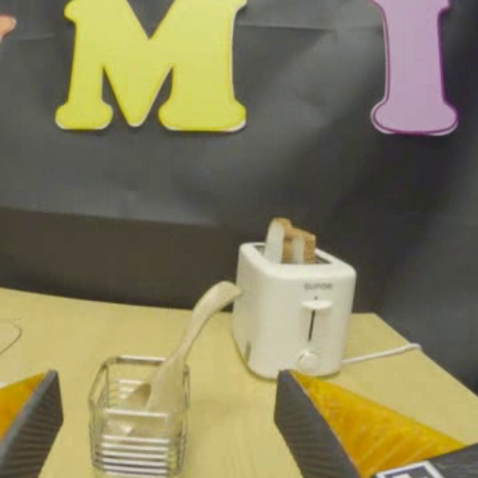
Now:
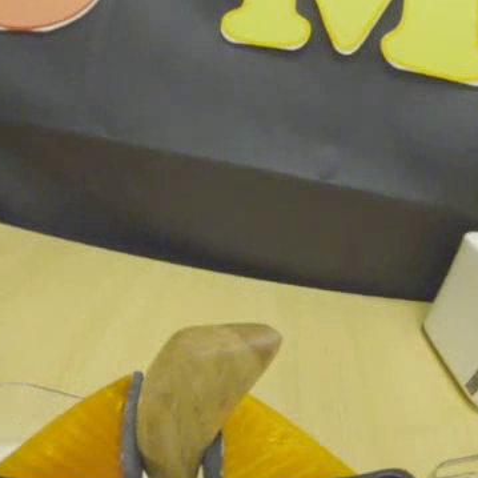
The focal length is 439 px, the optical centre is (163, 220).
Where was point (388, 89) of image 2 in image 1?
[167, 145]
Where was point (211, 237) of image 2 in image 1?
[63, 271]
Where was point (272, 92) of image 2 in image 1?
[88, 160]
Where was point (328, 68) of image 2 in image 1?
[126, 137]
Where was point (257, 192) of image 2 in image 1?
[87, 233]
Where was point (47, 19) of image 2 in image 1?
out of view
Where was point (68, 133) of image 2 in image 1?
out of view
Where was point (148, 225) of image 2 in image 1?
[21, 267]
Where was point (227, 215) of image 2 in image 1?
[70, 253]
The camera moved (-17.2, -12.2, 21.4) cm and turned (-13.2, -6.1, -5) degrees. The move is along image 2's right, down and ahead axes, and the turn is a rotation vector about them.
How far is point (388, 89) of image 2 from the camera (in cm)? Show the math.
Match in image 1: (167, 145)
Lens distortion: too large to triangulate
Depth ≈ 46.5 cm
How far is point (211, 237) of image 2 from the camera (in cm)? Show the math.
Match in image 1: (63, 271)
Lens distortion: too large to triangulate
Depth ≈ 62.5 cm
